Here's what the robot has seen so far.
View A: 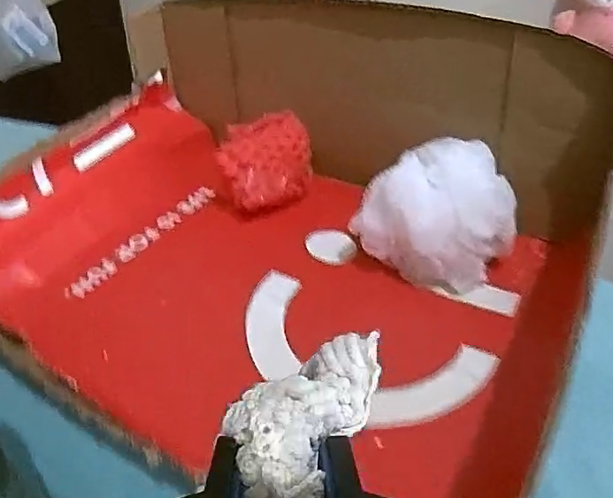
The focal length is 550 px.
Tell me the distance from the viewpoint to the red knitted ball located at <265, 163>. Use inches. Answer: ~14.1 in
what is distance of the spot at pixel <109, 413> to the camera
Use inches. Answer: ~7.8 in
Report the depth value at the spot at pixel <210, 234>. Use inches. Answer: ~14.2 in
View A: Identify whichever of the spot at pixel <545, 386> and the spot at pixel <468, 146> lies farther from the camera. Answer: the spot at pixel <468, 146>
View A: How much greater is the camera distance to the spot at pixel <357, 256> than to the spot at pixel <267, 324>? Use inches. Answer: ~1.9 in
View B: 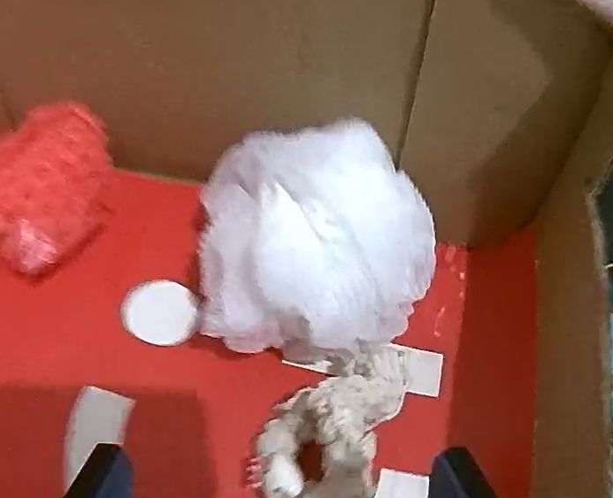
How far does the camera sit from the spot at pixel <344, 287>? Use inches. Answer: ~7.2 in
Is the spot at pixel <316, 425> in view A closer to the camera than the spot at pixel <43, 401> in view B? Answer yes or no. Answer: yes
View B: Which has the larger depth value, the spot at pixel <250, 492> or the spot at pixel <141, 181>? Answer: the spot at pixel <141, 181>
